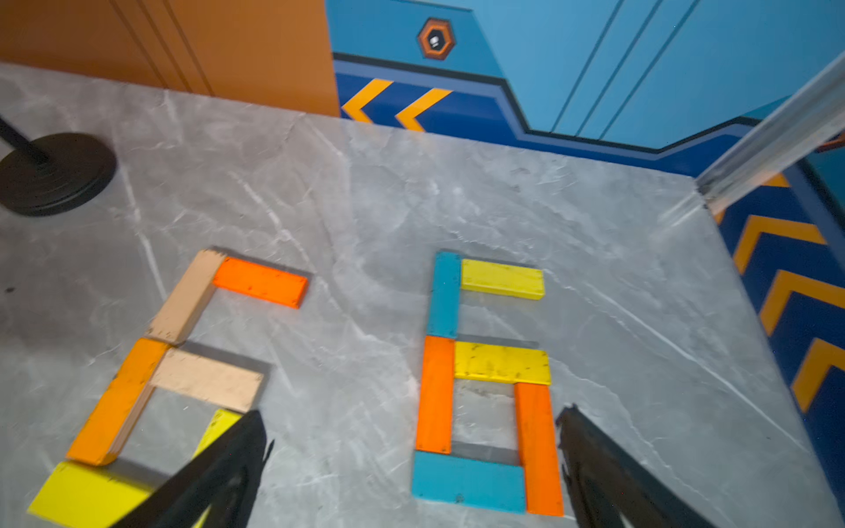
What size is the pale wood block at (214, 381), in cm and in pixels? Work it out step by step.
Physical size: about 8.9 cm
Edge pixels: (159, 365), (256, 394)
Size in pixels = sqrt((256 - 159)^2 + (394 - 365)^2) = 101 px
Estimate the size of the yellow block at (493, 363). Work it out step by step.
Physical size: about 9.1 cm
Edge pixels: (455, 359), (549, 369)
Size in pixels = sqrt((549 - 455)^2 + (369 - 359)^2) = 95 px
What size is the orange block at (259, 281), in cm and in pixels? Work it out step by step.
Physical size: about 9.2 cm
Edge pixels: (218, 270), (304, 294)
Size in pixels = sqrt((304 - 218)^2 + (294 - 270)^2) = 89 px
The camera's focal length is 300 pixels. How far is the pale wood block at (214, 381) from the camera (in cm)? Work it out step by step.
Depth = focal length * physical size / size in pixels = 300 * 8.9 / 101 = 26.4 cm
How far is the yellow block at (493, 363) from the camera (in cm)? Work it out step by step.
Depth = focal length * physical size / size in pixels = 300 * 9.1 / 95 = 28.7 cm
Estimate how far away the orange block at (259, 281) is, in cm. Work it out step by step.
Depth = focal length * physical size / size in pixels = 300 * 9.2 / 89 = 31.0 cm
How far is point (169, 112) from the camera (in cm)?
42.0
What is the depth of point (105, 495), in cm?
21.6
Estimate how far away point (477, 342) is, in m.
0.303
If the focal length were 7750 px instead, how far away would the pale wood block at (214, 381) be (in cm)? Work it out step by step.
Depth = focal length * physical size / size in pixels = 7750 * 8.9 / 101 = 682.9 cm
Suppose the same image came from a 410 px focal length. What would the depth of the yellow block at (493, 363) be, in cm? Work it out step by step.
Depth = focal length * physical size / size in pixels = 410 * 9.1 / 95 = 39.3 cm
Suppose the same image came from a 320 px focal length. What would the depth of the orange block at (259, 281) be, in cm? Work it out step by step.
Depth = focal length * physical size / size in pixels = 320 * 9.2 / 89 = 33.1 cm
